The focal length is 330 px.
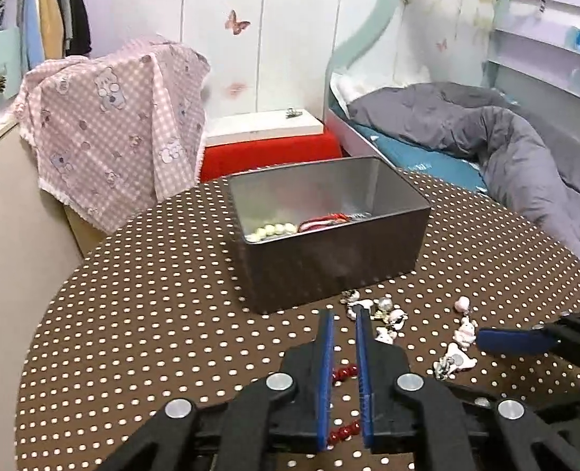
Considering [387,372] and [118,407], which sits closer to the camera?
[387,372]

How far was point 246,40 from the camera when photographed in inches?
55.56

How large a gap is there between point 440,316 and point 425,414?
0.189 metres

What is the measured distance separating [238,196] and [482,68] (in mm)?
2238

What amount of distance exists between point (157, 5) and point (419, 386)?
172.2cm

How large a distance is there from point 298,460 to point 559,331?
0.182 meters

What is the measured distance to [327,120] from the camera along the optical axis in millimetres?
1712

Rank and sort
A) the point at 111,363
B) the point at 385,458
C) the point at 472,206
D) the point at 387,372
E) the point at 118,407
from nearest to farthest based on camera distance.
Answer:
the point at 387,372
the point at 385,458
the point at 118,407
the point at 111,363
the point at 472,206

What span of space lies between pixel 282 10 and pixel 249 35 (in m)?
0.208

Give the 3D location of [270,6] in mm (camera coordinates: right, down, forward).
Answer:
(-146, -1123, 1322)

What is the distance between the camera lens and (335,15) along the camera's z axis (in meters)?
1.409

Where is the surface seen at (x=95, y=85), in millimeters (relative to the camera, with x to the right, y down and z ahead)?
(-585, -424, 753)

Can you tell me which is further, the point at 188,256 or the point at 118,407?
the point at 188,256

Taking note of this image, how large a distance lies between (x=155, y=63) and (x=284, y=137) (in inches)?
30.81

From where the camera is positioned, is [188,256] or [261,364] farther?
[188,256]

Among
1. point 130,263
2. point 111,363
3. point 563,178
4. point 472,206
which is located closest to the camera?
point 111,363

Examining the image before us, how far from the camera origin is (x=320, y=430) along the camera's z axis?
0.210ft

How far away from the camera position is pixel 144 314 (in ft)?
0.768

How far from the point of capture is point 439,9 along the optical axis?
4.717ft

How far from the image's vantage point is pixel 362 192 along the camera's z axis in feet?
1.033

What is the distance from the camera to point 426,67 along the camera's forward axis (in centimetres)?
166.8

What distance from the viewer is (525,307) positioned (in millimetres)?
224

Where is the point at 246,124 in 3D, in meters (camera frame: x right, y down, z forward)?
(-0.220, -0.527, 1.494)
